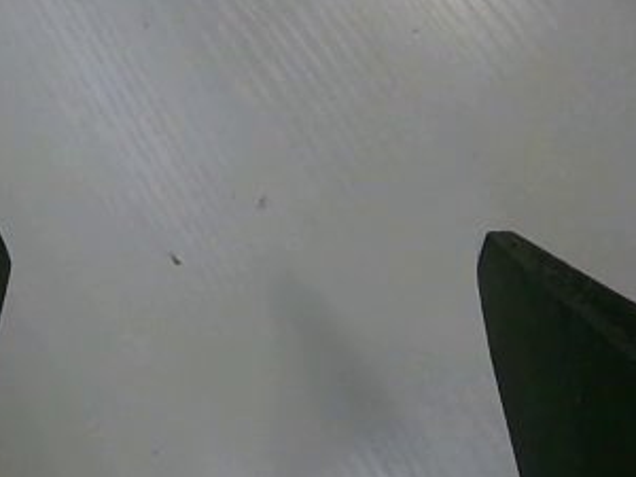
Query: How far is the surface at column 54, row 380 from where the picture was taken in centimetres? A rough figure will do.
Result: Roughly 31 cm.
Query: what is distance of the surface at column 338, row 427 to the camera
I need it in centimetres. A rough figure will do.
Result: Roughly 28 cm.
Query: what is distance between the surface at column 3, row 166 and the surface at column 338, row 427
I need it in centimetres. A rough figure will do.
Result: Roughly 15 cm.
Query: Estimate how far from the lens the surface at column 138, row 149 is. I need it in centimetres. A rough figure will do.
Result: Roughly 29 cm.
Query: How far into the scene is the surface at column 361, row 210, counting from the camera in centimetres? A rough figure will do.
Result: Roughly 27 cm.
Query: Give me the depth of the surface at column 77, row 136. I need it in centimetres. A rough figure will do.
Result: Roughly 29 cm.
Query: Estimate how far from the lens the surface at column 73, row 77 is. I need it in centimetres. A rough figure will do.
Result: Roughly 29 cm.
